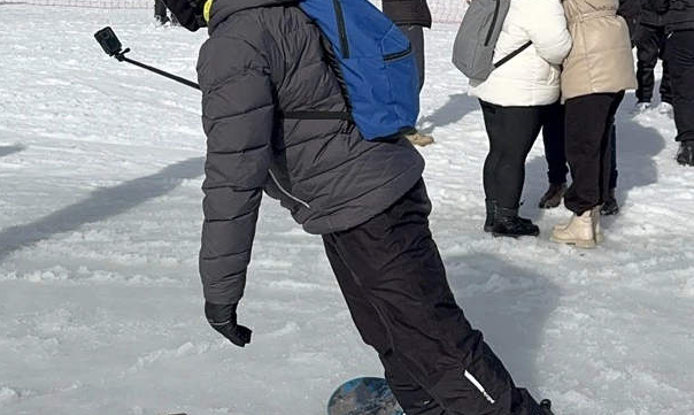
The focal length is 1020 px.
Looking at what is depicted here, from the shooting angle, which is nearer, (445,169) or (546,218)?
(546,218)

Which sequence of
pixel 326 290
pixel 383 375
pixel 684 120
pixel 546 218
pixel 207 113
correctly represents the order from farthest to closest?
pixel 684 120 > pixel 546 218 > pixel 326 290 > pixel 383 375 > pixel 207 113

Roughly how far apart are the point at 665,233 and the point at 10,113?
6.45 metres

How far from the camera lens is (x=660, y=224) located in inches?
250

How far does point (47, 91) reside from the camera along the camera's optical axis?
1089cm

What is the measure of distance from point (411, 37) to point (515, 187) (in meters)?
2.65

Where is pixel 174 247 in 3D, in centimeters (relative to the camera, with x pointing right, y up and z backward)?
(-95, -22, -570)

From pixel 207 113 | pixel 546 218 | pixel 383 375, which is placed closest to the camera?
pixel 207 113

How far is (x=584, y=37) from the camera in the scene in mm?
5471

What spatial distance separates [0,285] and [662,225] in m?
3.89

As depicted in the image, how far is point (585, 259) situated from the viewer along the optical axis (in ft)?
18.3

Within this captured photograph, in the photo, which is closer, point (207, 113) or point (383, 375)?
point (207, 113)

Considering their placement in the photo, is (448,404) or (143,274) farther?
(143,274)

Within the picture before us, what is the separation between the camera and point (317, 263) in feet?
17.7

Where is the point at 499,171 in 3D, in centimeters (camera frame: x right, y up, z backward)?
(86, 20, -573)

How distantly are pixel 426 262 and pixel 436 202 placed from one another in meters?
4.09

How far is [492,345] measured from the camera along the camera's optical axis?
4.25 m

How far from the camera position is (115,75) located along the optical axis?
12.0 metres

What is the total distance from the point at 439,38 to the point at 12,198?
11.0 meters

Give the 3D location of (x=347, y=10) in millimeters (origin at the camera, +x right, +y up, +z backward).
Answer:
(2, 521, -2673)

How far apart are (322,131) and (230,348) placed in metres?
1.71

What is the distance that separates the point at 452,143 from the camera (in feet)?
29.1

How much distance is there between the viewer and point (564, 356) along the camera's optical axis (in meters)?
4.16
